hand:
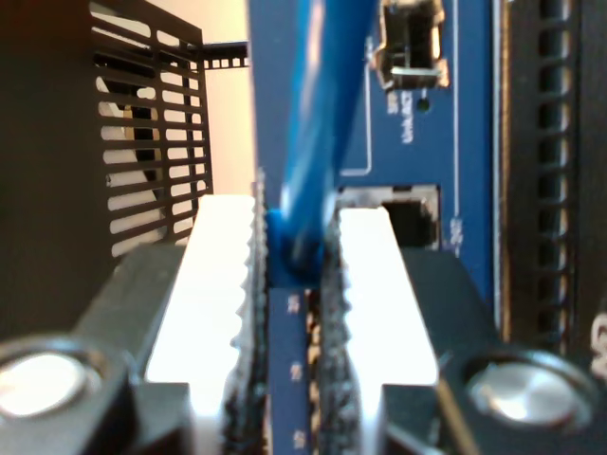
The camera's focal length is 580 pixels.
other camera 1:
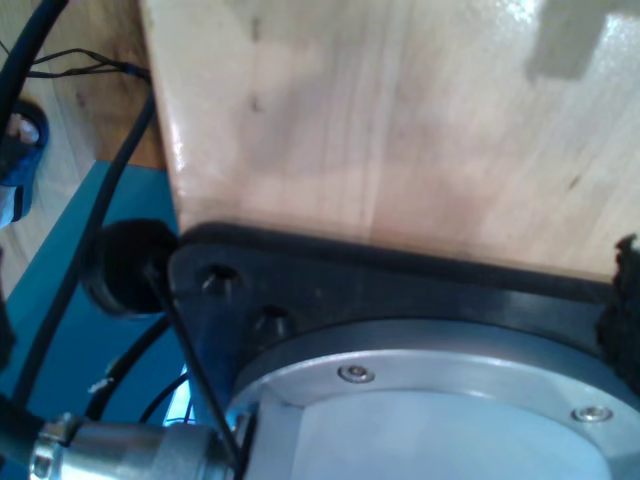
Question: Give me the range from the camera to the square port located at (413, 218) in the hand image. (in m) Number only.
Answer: 0.116

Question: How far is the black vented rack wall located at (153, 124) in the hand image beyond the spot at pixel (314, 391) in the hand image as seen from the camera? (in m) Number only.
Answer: 0.298

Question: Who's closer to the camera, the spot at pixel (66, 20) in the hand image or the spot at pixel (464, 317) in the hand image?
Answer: spot at pixel (464, 317) in the hand image

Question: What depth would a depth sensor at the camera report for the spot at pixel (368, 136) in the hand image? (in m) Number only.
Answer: 0.114

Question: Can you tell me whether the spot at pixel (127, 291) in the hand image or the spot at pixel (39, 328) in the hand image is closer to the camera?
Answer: spot at pixel (127, 291) in the hand image

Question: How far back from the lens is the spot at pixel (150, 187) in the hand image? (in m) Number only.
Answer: 0.418

